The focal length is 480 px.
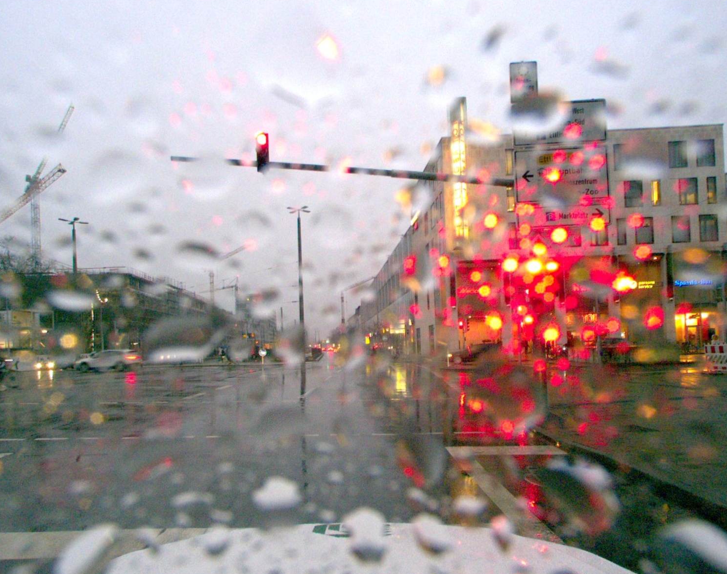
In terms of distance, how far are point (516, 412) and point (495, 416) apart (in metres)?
0.52

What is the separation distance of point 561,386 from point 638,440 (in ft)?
26.3

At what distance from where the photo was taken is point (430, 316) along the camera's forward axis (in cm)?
5650

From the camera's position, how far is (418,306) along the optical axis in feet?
197

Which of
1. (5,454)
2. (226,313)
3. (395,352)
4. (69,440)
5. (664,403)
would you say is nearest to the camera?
(5,454)

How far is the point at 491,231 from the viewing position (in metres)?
11.3

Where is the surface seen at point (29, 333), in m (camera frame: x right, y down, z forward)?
(-49.49, 6.87, 68.19)

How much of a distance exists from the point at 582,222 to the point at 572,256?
3826 cm

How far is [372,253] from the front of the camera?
57072mm

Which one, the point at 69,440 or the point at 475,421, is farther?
the point at 475,421

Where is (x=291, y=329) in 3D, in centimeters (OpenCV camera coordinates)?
(-600, 361, 3948)

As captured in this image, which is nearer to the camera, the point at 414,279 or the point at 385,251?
the point at 385,251

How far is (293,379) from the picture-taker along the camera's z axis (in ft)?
128

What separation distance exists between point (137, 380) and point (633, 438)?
111ft

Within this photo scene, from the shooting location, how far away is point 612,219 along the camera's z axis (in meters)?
10.9

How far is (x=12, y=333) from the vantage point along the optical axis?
212 ft

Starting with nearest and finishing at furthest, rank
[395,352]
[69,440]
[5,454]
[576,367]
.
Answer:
[5,454] → [69,440] → [576,367] → [395,352]

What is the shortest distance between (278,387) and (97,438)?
31.8 m

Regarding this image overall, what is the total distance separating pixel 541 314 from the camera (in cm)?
5149

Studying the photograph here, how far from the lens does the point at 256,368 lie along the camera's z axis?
38635 millimetres

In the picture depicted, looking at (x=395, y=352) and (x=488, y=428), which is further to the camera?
(x=395, y=352)

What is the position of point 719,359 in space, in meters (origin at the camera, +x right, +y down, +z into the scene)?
(12.43, 2.55, 16.92)

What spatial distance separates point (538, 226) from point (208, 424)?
8143mm
